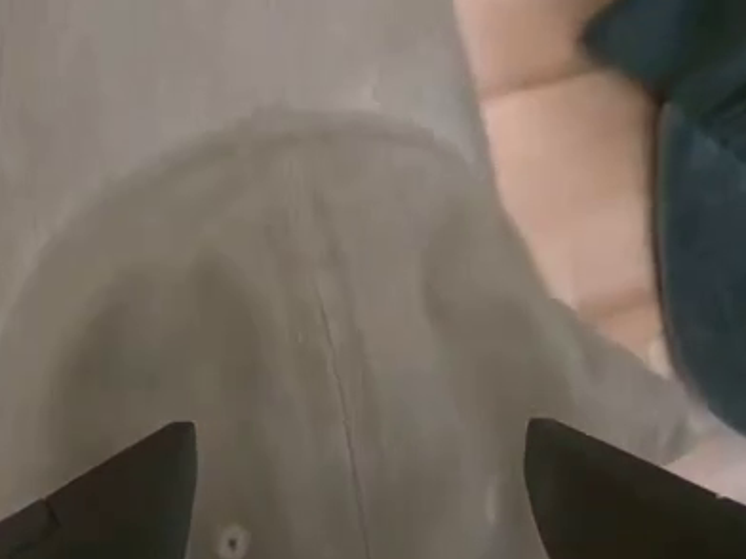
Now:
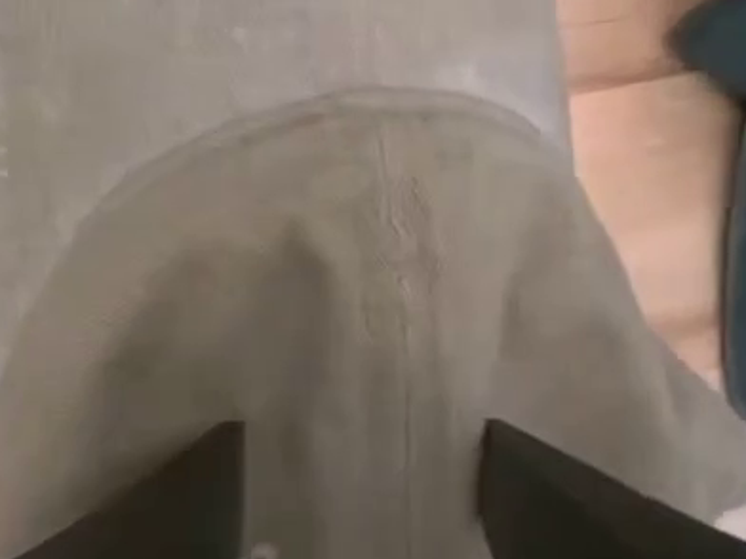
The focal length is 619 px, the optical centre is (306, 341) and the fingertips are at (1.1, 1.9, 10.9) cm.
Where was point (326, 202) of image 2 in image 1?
[240, 221]
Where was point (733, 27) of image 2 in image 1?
[630, 23]
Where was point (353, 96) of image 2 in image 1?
[261, 124]
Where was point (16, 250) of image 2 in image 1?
out of view
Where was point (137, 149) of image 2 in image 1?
[80, 189]
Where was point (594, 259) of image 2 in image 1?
[501, 247]
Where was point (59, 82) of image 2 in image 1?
[15, 137]
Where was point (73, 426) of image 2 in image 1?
[45, 424]
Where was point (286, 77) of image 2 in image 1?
[203, 114]
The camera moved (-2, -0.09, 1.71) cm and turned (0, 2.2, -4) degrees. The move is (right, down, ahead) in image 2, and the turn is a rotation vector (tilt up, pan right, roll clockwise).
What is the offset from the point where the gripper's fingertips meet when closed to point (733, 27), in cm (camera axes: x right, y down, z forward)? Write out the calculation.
Same point in image 1: (630, 23)
Lens distortion: small
Without the rotation = (630, 23) rotated by (0, -2.2, 4) degrees = (621, 51)
Parallax in x = 621 - 733 = -112 px
Pixels from centre = 621 - 306 = 315 px
Depth = (focal length · move right - pixels from centre · move ahead) / parallax = (619 · (-2) - 315 · 1.71) / (-112) = (-1238 - 538.65) / (-112) = -1776.65 / (-112) = 15.9 cm
Right of the camera ≈ 11.1 cm
Down from the camera ≈ -8.2 cm
From the fingertips = (right, down, depth) - fingertips = (11.1, -8.2, 15.9) - (1.1, 1.9, 10.9) = (10.0, -10.1, 5.0) cm
Would closing now pinch that exact spot? no
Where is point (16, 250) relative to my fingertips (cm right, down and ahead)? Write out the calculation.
Same point in image 1: out of view, so can't triangulate
Depth ≈ 11.4 cm
Right of the camera = (x - centre x) · depth / focal length = (16 - 306) · 11.4 / 619 = -5.3 cm
Down from the camera = (y - centre y) · depth / focal length = (250 - 341) · 11.4 / 619 = -1.7 cm
From the fingertips = (right, down, depth) - fingertips = (-5.3, -1.7, 11.4) - (1.1, 1.9, 10.9) = (-6.4, -3.6, 0.5) cm
Would closing now pinch that exact spot? no
